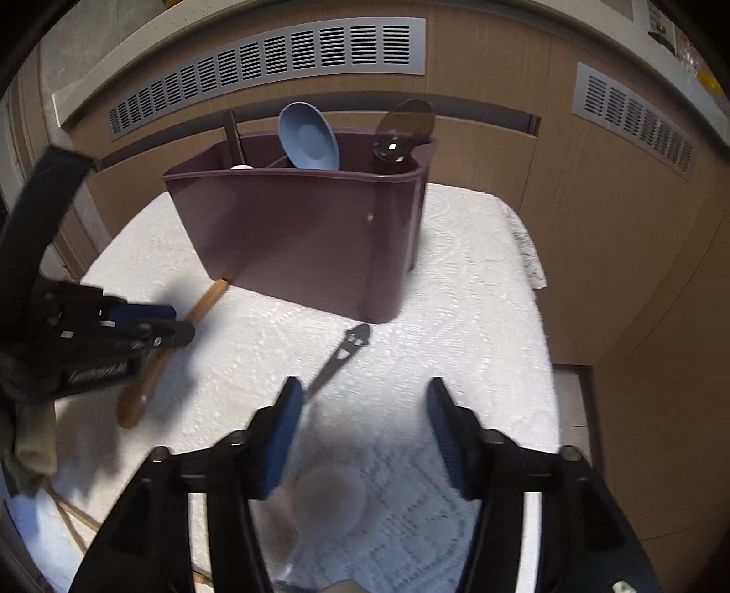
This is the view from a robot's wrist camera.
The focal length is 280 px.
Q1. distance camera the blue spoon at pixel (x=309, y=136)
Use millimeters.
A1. 161 mm.

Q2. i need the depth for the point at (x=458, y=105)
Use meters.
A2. It's roughly 0.265 m from the lens.

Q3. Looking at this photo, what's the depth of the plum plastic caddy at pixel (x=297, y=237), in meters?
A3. Roughly 0.153 m.

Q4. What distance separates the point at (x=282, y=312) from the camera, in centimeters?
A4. Close to 20.0 cm.

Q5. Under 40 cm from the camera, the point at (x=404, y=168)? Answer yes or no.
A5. yes

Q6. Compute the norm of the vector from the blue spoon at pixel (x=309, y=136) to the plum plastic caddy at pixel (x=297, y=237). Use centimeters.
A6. I'd say 7.7 cm.

